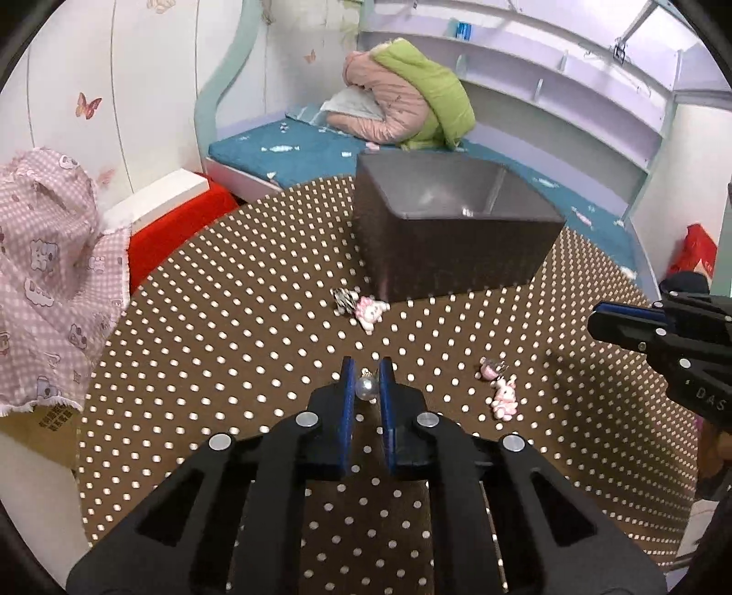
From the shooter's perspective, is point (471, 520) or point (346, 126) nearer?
point (471, 520)

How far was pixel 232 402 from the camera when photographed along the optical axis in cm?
13.0

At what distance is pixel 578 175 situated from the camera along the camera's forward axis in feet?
3.683

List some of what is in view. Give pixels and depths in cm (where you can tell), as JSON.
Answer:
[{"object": "pearl earring", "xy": [366, 388], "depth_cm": 13.0}, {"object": "pink checked cloth", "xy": [46, 275]}, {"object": "clip", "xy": [366, 309], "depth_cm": 17.4}, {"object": "brown dotted table", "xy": [229, 321], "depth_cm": 16.3}, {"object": "dark grey metal box", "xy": [451, 238], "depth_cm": 15.3}]

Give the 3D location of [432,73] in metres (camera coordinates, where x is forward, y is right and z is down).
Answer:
(0.988, 0.309, -1.033)

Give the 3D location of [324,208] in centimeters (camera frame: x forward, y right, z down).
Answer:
(25.6, -4.0, -8.2)

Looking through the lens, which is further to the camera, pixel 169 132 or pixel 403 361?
pixel 169 132

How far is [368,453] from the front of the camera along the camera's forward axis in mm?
121

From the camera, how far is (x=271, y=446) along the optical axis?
0.065 meters

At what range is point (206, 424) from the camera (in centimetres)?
11.9

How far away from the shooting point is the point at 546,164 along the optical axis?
122.0 centimetres

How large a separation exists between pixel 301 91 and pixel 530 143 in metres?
1.350

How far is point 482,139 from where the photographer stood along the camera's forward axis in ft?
4.537

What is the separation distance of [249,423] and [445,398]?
10.7 cm

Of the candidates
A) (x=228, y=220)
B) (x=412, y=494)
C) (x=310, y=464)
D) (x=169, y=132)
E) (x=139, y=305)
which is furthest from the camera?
(x=169, y=132)

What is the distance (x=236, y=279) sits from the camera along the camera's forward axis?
7.34 inches

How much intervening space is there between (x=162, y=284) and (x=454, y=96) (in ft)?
4.536

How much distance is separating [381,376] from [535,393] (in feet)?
0.371
